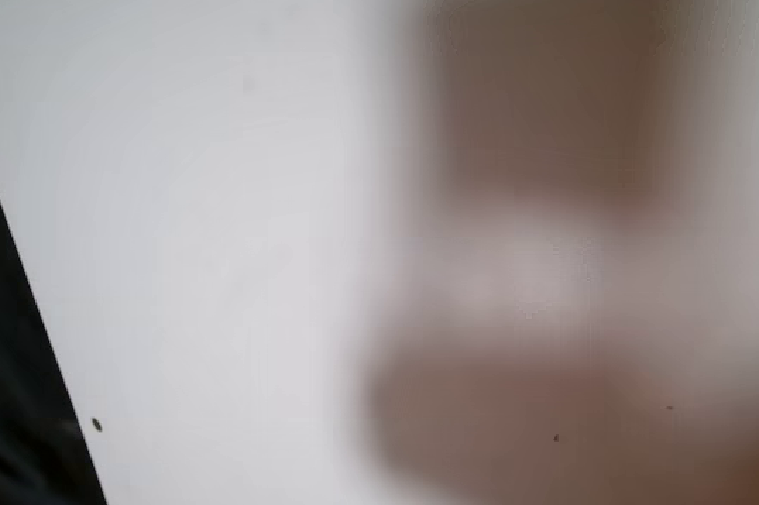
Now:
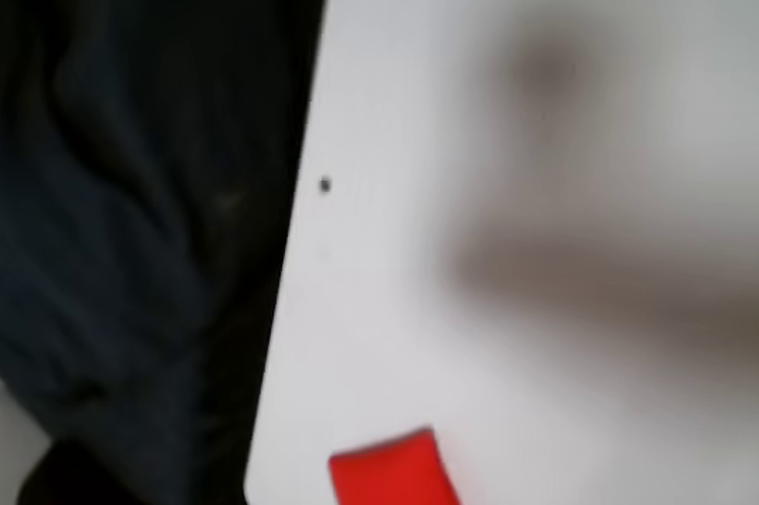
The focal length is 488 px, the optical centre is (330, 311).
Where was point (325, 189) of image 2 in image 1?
[99, 429]
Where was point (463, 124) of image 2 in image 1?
[162, 357]
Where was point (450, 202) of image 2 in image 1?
[192, 433]
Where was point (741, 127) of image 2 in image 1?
[378, 328]
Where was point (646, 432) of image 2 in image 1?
out of view
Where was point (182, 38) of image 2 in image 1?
out of view
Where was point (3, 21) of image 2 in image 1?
out of view
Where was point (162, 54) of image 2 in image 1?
out of view
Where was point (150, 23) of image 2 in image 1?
out of view
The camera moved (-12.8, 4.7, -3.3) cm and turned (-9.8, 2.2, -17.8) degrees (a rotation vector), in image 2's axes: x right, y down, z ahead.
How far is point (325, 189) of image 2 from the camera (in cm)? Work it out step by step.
In image 1: (99, 429)
Lens distortion: small
With the camera's turn undone = (99, 429) rotated by (9.8, -2.2, 17.8) degrees = (67, 267)
Shift in x = 67 - 325 = -258 px
Pixels from centre = 67 - 330 = -263 px
Depth = (focal length · move right - pixels from centre · move ahead) / shift = (488 · (-12.8) - (-263) · (-3.3)) / (-258) = (-6246.4 - 867.9) / (-258) = -7114.3 / (-258) = 27.6 cm
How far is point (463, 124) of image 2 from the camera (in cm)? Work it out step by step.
In image 1: (162, 357)
Lens distortion: small
With the camera's turn undone = (162, 357) rotated by (9.8, -2.2, 17.8) degrees = (146, 217)
Shift in x = 146 - 463 = -317 px
Pixels from centre = 146 - 330 = -184 px
Depth = (focal length · move right - pixels from centre · move ahead) / shift = (488 · (-12.8) - (-184) · (-3.3)) / (-317) = (-6246.4 - 607.2) / (-317) = -6853.6 / (-317) = 21.6 cm
